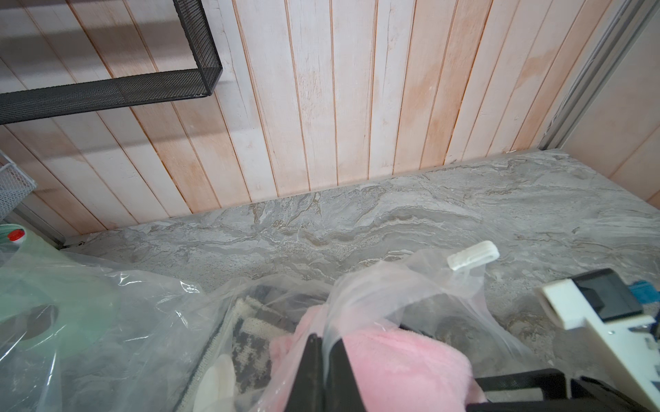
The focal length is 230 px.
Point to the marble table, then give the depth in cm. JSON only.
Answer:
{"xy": [357, 221], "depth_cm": 44.6}

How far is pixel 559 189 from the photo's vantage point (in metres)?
0.465

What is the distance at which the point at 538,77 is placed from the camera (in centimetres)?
47.8

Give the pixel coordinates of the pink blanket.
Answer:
[400, 360]

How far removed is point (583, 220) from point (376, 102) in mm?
421

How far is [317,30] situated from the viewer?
1.185 ft

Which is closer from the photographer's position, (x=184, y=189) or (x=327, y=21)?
(x=327, y=21)

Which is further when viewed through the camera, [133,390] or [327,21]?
[327,21]

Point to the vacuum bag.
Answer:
(118, 321)

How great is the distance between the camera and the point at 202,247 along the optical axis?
1.418 ft

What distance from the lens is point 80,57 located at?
328 mm

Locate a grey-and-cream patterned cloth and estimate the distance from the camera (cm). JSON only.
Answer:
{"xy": [250, 331], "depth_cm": 30.9}

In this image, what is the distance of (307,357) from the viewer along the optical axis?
0.258 ft

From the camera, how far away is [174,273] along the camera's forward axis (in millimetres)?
400

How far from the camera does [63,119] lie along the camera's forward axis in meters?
0.368

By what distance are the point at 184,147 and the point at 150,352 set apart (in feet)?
1.038

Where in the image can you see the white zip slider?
(473, 255)

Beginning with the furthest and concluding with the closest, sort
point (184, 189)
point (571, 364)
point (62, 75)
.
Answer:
point (184, 189), point (62, 75), point (571, 364)

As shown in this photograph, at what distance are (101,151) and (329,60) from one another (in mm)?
428

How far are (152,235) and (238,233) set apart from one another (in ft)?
0.582

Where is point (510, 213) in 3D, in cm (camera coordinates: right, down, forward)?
(35.1, 0.5, 43.3)

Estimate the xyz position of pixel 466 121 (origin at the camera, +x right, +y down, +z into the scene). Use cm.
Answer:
(31.4, -18.5, 51.1)
